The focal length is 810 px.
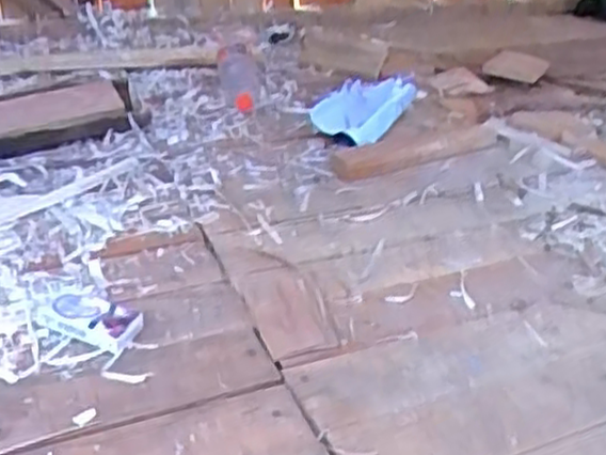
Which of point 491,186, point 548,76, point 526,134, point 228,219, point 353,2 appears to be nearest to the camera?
point 228,219

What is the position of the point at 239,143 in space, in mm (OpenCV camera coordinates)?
(-94, -124, 1200)

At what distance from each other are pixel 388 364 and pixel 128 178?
17.72 inches

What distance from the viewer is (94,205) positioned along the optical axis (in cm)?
103.0

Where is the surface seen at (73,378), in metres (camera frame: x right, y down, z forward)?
(-0.220, 0.145, 0.785)

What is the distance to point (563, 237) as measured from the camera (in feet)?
3.458

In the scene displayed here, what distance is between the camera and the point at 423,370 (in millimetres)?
835

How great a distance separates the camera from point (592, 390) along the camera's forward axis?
2.707 ft

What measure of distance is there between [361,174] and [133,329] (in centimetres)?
42.5

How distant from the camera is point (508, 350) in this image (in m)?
0.870

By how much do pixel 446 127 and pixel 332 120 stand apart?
18.4cm

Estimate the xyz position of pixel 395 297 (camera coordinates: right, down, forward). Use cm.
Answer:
(10.7, 8.1, 93.6)

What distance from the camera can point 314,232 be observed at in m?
1.035

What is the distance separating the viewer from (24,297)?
877 mm

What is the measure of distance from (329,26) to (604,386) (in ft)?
3.237

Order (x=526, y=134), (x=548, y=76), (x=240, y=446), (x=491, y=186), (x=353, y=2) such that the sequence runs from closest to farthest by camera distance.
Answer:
(x=240, y=446) < (x=491, y=186) < (x=526, y=134) < (x=548, y=76) < (x=353, y=2)

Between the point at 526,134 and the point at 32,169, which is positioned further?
the point at 526,134

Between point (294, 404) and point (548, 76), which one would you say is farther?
point (548, 76)

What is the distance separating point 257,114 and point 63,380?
0.601 meters

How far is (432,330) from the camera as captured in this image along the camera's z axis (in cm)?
89.0

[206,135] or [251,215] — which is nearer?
[251,215]

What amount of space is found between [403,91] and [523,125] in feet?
0.675

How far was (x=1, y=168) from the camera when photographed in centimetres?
107.8
